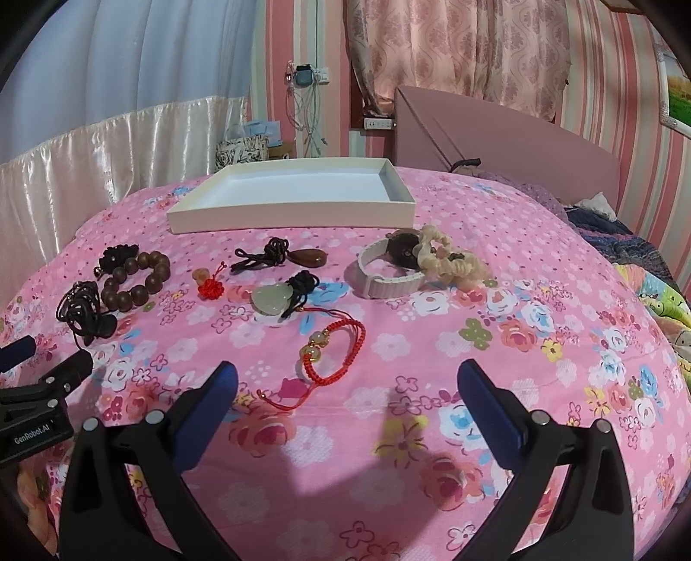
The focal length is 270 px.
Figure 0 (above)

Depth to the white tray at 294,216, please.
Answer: about 0.306 metres
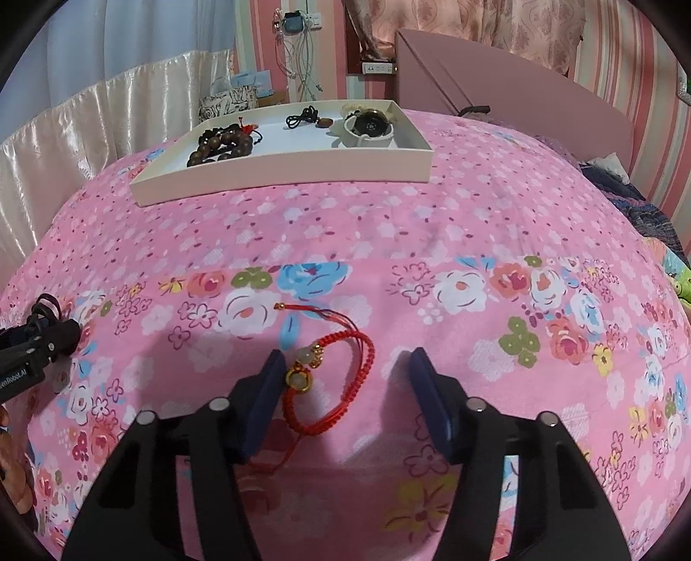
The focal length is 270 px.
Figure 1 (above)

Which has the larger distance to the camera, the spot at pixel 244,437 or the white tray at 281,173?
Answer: the white tray at 281,173
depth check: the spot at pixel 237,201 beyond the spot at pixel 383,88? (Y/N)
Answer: N
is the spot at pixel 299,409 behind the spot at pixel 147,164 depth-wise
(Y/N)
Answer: N
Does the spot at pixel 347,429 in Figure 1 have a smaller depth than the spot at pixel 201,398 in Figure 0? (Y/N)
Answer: N
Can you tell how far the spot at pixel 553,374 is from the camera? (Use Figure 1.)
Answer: about 0.108 metres
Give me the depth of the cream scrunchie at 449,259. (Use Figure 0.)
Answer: about 0.232 metres
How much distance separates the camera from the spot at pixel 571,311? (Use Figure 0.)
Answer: about 0.198 metres
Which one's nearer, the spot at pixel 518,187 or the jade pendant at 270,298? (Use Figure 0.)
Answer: the jade pendant at 270,298
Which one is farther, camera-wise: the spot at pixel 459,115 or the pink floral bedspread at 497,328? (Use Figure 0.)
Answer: the spot at pixel 459,115
